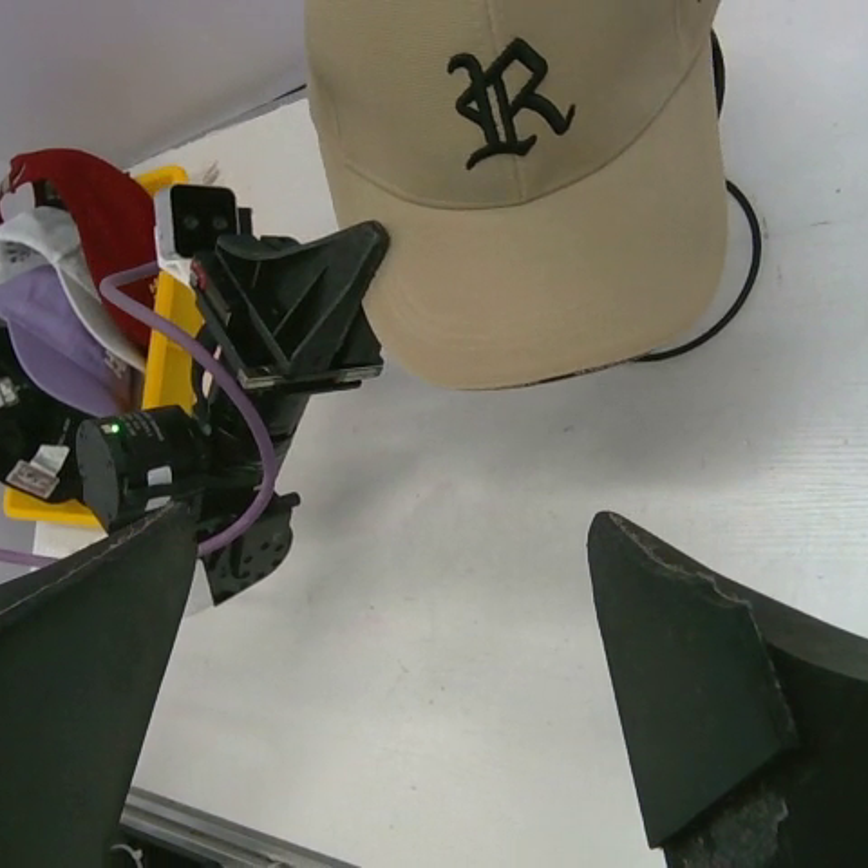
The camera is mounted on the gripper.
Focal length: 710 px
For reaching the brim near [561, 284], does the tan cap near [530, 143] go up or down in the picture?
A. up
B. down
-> B.
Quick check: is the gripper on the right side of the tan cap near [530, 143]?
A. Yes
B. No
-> B.
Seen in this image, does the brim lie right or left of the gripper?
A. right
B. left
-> A.
